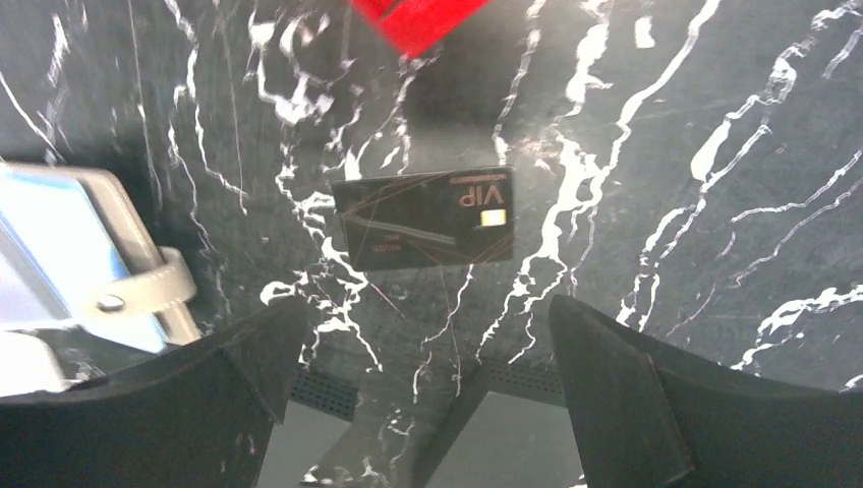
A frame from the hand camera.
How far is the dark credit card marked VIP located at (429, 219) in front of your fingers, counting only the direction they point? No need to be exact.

About 7 centimeters.

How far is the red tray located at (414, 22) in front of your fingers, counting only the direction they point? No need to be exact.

About 5 centimeters.

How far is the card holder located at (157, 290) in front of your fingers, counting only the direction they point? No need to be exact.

About 3 centimeters.

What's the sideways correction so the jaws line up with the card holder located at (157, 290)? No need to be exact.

12 centimeters left.

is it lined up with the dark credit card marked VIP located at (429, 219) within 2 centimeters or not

No.

